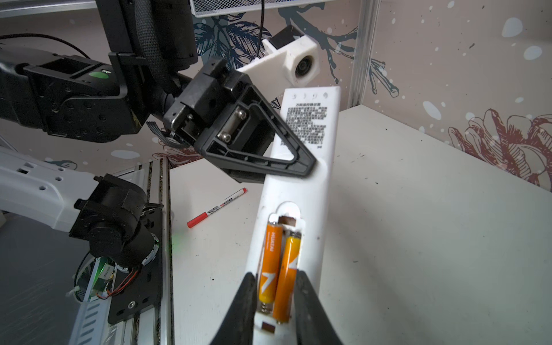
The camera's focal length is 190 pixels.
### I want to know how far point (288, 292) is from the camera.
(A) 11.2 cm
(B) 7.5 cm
A

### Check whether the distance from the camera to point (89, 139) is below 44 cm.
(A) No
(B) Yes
B

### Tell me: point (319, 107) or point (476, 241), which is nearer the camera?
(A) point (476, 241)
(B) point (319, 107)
B

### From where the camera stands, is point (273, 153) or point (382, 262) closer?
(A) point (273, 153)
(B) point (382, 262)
A

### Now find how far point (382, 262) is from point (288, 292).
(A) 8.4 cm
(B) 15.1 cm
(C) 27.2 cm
C

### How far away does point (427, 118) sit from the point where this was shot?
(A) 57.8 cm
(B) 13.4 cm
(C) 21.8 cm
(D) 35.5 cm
A

